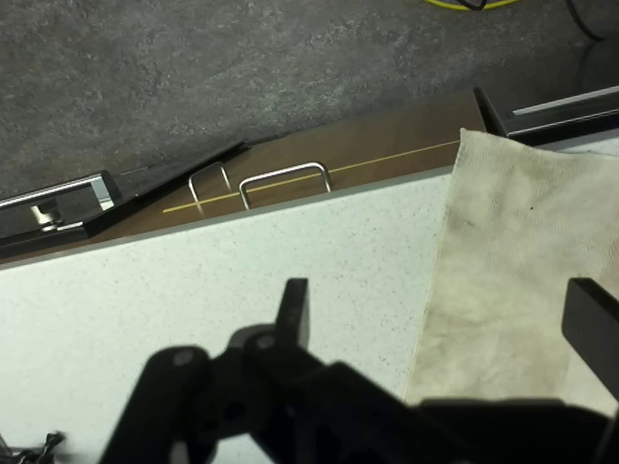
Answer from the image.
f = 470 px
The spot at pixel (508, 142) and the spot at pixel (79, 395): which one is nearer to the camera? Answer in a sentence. That would be the spot at pixel (508, 142).
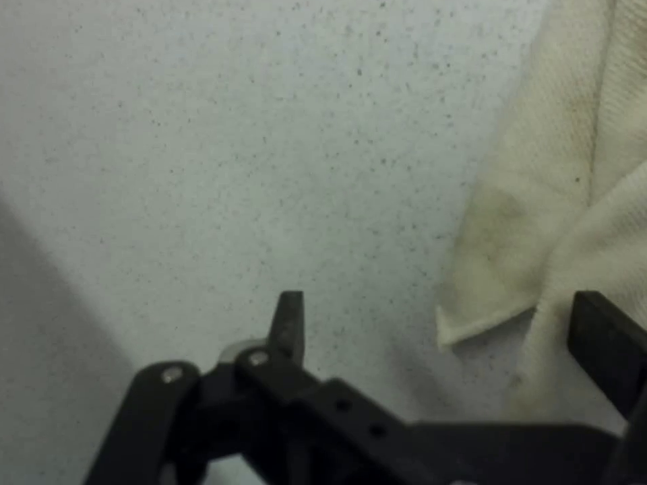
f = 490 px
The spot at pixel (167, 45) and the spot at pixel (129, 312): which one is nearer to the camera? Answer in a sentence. That would be the spot at pixel (167, 45).
